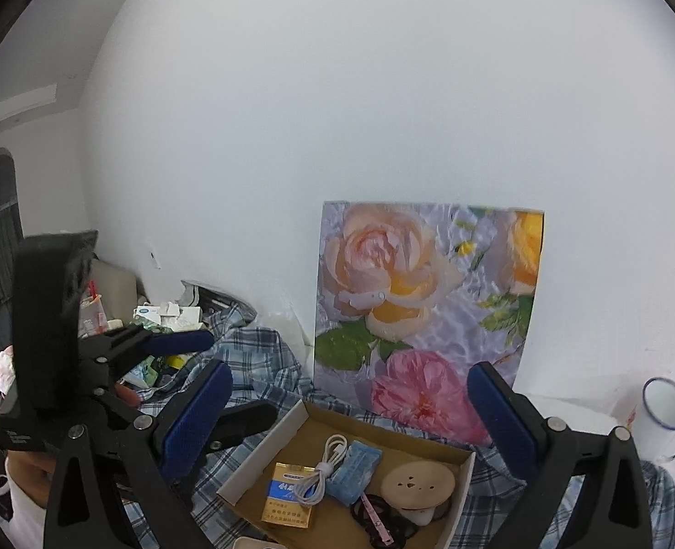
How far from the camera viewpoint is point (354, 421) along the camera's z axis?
32.0cm

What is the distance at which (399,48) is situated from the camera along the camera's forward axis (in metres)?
0.29

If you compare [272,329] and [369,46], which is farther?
[272,329]

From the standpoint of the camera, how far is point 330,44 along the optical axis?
33.0 cm

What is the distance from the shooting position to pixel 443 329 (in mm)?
311

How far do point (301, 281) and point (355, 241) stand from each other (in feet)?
0.59

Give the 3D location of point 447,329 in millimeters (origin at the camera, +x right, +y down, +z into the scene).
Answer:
(129, 64, 307)

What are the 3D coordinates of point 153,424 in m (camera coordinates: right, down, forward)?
(-0.056, 0.045, 0.062)

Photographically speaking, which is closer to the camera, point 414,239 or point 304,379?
point 414,239

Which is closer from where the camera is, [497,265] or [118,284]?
[497,265]

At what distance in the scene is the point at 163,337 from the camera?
168 mm

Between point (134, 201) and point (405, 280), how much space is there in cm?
111.5

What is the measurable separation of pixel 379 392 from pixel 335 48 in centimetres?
51.9

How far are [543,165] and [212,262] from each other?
710 mm

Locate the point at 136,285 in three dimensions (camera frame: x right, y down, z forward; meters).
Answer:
(-1.005, 0.047, 1.138)

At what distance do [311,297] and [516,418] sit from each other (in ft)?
1.53

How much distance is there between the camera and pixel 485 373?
0.09 metres

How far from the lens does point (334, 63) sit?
0.34 m

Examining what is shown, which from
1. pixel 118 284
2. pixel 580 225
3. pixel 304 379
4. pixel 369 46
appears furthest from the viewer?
pixel 118 284

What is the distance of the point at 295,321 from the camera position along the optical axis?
565 millimetres

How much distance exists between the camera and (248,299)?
635 millimetres

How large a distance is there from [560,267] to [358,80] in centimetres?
37.6

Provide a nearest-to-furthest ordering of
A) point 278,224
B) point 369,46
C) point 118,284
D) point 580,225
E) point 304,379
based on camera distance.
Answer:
point 580,225 < point 369,46 < point 304,379 < point 278,224 < point 118,284
